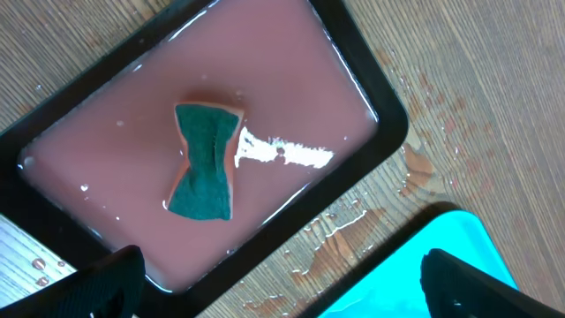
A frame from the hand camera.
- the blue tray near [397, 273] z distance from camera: 12.7 inches.
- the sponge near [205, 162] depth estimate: 8.6 inches.
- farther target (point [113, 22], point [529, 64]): Point [529, 64].
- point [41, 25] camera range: 7.9 inches.
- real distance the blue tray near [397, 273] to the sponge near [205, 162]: 9.8 inches.
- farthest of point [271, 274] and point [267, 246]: Point [271, 274].
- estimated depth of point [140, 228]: 9.5 inches.
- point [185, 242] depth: 10.0 inches.
